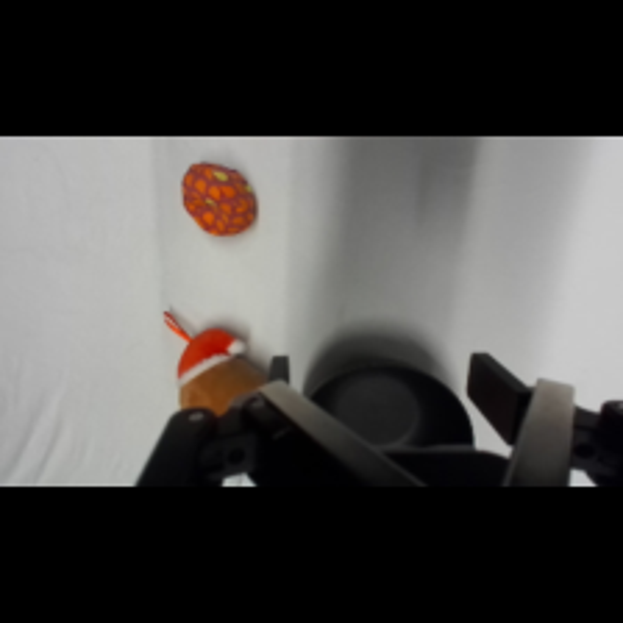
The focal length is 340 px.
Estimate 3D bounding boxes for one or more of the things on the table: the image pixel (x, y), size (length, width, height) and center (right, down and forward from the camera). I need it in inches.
1. orange patterned ball: [218, 198], [2.4, 2.4, 2.2], [-3.3, -4.1, 12.7] in

